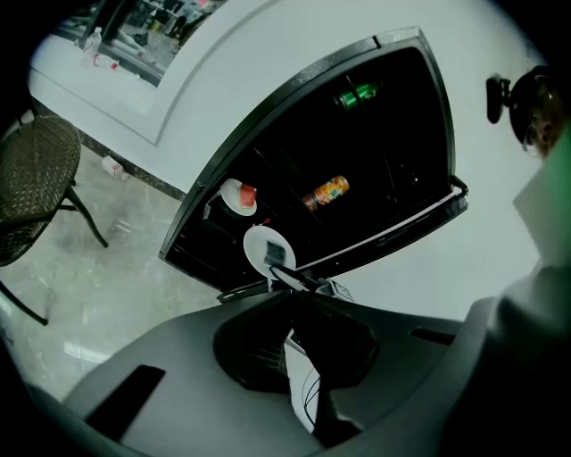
Between the orange container at (326, 192) and point (219, 164), what's closest to the camera? Answer: Point (219, 164)
Next: point (226, 166) or point (283, 261), which is closer to the camera? Answer: Point (226, 166)
Which lies at a shorter distance from the camera: point (230, 136) or point (186, 155)? Answer: Point (230, 136)
How far apart are point (258, 113) and the orange container at (326, 192) in real space, point to point (cm)? Answer: About 31 cm
Work out how far point (258, 113) is from the camera's viewpoint. [cm] Answer: About 16 cm
